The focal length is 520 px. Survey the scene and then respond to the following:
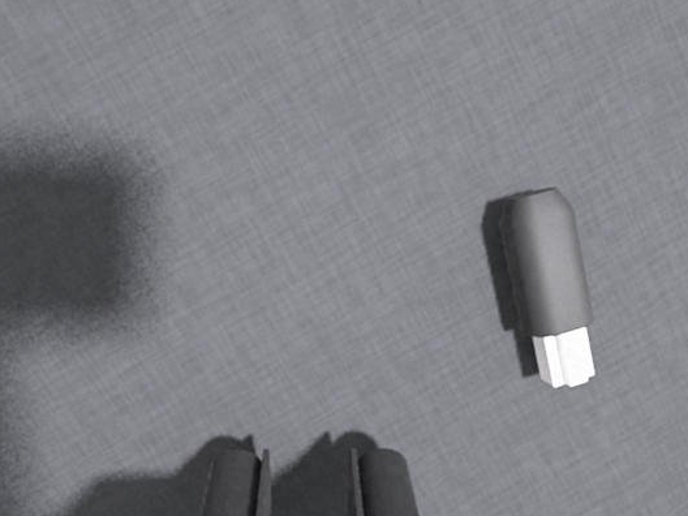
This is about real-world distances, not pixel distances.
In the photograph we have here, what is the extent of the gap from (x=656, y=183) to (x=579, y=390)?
0.06 m

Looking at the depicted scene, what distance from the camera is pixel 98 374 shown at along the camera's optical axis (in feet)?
0.43

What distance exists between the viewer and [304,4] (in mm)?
131

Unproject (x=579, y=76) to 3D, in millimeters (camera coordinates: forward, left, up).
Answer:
(144, -63, 49)

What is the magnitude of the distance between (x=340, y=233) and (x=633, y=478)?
11.7cm

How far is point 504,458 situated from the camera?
15.2cm

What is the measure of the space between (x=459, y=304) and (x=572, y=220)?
0.04 metres

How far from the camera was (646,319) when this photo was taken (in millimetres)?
154

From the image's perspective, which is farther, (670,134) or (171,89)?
(670,134)

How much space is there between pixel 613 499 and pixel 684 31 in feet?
0.45

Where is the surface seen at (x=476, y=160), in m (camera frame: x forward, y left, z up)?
(0.142, -0.035, 0.026)

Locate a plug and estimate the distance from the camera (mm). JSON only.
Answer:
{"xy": [549, 282], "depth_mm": 133}

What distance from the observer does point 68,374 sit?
0.13 meters

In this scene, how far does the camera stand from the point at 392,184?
0.14m

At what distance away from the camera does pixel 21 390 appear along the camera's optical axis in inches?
5.06

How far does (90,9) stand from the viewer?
0.405ft
